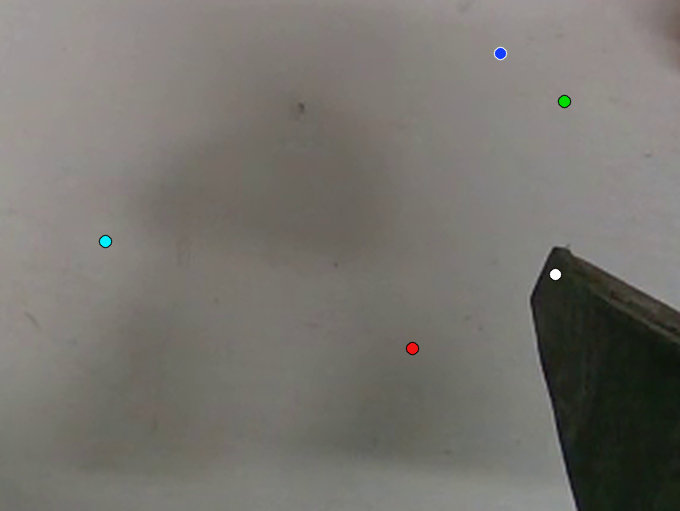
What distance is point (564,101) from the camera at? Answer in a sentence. The picture puts point (564,101) at a depth of 8.3 inches.
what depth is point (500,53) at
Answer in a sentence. Point (500,53) has a depth from the camera of 8.4 inches.
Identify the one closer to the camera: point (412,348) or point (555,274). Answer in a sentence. Between point (555,274) and point (412,348), the nearer to the camera turns out to be point (555,274).
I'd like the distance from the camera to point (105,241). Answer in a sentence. The camera depth at point (105,241) is 8.1 inches.
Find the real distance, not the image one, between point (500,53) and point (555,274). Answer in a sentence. In the real scene, point (500,53) and point (555,274) are separated by 3.5 inches, point to point.
